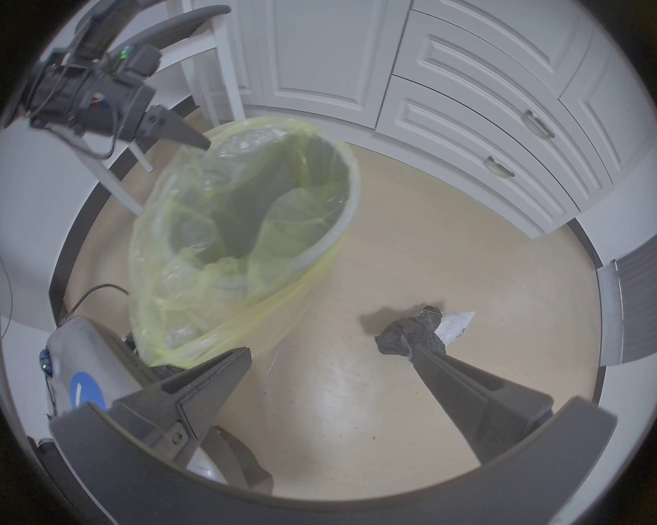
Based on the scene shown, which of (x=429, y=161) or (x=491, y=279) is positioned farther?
(x=429, y=161)

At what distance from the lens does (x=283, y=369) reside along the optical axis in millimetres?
311

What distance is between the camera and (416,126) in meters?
0.395

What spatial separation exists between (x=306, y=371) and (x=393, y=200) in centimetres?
48.0

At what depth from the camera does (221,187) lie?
0.692 feet

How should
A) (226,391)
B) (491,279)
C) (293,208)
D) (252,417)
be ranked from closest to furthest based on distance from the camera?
1. (226,391)
2. (293,208)
3. (252,417)
4. (491,279)

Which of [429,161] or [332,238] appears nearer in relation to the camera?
[332,238]

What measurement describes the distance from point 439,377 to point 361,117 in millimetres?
615

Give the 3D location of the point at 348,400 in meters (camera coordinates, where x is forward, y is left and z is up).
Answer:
(0.298, -0.039, -0.274)

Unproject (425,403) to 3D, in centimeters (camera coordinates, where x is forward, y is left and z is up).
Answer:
(29.7, -21.4, -31.0)

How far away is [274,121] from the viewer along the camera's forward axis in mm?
190

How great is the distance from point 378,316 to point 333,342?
11.0cm

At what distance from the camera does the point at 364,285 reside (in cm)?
38.4

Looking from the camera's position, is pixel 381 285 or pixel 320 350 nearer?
pixel 320 350

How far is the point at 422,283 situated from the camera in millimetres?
393

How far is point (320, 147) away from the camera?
0.645 feet

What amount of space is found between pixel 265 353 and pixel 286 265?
272mm

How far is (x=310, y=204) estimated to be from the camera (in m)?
0.184

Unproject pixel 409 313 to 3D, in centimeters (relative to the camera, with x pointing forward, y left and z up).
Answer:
(36.7, -18.0, -11.4)

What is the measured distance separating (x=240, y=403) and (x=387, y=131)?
0.786m

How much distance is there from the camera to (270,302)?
5.15 inches

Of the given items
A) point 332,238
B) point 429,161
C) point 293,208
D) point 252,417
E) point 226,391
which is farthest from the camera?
point 429,161

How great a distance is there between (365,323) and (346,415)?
0.196 metres
